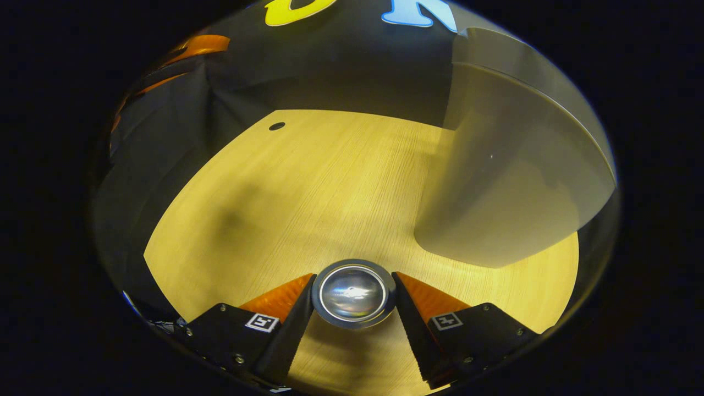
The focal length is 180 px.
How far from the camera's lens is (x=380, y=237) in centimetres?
23.8

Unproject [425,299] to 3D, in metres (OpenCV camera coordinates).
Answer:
(0.048, 0.072, 0.093)

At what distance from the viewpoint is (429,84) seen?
0.31 meters

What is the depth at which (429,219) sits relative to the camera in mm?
174

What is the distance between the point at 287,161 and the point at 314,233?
0.670ft

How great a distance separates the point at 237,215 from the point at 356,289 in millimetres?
275

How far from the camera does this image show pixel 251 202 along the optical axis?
29.2 cm

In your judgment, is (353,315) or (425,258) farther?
(425,258)

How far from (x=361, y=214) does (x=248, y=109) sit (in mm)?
657

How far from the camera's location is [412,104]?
1.255 ft

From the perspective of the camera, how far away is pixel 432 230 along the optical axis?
176mm

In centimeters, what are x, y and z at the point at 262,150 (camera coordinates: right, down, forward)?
(-23.6, -15.3, 39.4)

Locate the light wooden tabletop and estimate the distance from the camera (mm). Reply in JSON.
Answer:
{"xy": [308, 187], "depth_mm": 305}

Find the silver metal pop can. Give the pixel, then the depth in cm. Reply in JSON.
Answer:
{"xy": [353, 293], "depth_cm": 11.0}

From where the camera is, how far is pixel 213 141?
522mm

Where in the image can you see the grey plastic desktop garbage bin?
(511,187)

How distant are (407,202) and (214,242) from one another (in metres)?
0.35

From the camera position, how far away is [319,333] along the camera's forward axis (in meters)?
0.16

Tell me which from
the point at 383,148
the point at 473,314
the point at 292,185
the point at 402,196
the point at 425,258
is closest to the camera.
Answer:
the point at 473,314

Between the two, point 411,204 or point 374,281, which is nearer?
point 374,281
